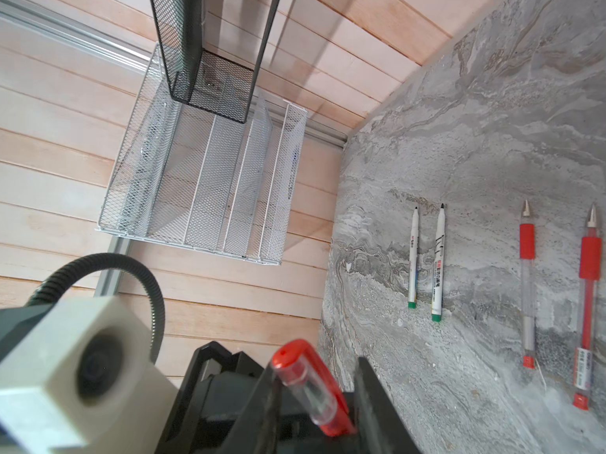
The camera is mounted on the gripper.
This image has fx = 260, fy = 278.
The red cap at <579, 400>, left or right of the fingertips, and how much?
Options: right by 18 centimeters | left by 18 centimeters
right by 18 centimeters
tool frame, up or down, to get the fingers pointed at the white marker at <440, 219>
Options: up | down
down
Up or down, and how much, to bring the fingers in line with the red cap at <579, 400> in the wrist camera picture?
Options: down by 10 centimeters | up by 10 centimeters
down by 10 centimeters
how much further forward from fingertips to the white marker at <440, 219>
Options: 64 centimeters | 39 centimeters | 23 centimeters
23 centimeters
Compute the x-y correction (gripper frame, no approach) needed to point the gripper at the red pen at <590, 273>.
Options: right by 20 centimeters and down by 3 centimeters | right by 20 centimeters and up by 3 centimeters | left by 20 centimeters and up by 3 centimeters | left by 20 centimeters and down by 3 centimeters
right by 20 centimeters and down by 3 centimeters
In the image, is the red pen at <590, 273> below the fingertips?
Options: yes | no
no
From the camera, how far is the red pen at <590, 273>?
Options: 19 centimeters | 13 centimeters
19 centimeters
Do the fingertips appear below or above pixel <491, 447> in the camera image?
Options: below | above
above
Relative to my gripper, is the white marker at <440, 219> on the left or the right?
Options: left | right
right
